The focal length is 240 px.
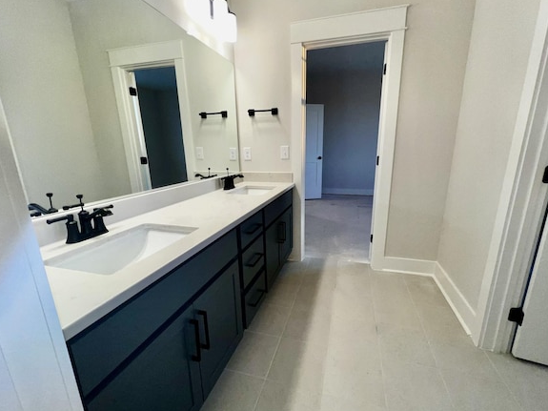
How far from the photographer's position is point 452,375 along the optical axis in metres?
1.18

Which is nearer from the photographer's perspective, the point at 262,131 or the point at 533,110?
the point at 533,110

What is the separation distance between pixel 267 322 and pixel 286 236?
75 cm

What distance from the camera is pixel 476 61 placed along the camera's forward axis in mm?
1577

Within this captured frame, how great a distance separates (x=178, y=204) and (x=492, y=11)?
2282 mm

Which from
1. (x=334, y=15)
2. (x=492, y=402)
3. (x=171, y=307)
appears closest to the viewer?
(x=171, y=307)

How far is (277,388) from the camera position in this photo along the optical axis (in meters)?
1.15

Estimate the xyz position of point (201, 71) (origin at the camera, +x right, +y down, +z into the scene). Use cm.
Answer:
(-54, -100, 181)

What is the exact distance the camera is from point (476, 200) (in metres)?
1.51

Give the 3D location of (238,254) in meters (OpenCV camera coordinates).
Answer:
(-0.18, 0.25, 1.24)

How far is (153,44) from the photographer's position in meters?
1.40

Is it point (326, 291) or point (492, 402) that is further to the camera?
point (326, 291)

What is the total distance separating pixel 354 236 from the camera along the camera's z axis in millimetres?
3095

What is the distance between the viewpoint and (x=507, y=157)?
1.21 meters

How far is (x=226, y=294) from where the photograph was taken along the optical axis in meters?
1.12

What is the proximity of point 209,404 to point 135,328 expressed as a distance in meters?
0.73

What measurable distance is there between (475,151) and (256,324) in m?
1.87

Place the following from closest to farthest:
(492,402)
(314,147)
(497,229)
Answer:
(492,402) → (497,229) → (314,147)

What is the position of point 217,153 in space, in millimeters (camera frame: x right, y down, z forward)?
(-483, -454, 2095)

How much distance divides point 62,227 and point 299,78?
1.92 metres

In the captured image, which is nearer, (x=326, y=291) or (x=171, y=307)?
(x=171, y=307)

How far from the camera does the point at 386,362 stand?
1266mm

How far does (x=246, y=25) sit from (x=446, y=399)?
2.88 meters
